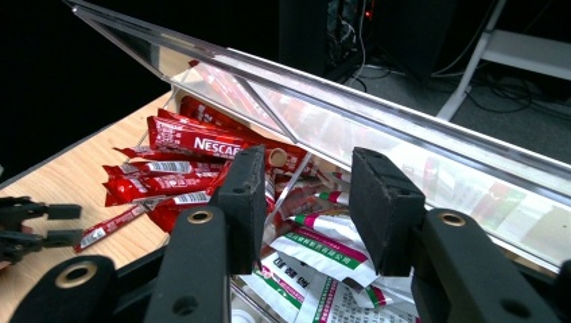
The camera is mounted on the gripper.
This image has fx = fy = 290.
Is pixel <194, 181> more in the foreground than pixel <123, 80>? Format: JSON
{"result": true}
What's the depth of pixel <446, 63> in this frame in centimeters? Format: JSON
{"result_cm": 171.9}
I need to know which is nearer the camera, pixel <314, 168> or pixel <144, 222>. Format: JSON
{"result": "pixel <314, 168>"}
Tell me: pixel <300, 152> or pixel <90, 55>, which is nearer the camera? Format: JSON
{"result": "pixel <300, 152>"}
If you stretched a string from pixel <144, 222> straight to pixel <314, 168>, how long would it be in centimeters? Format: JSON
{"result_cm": 33.7}
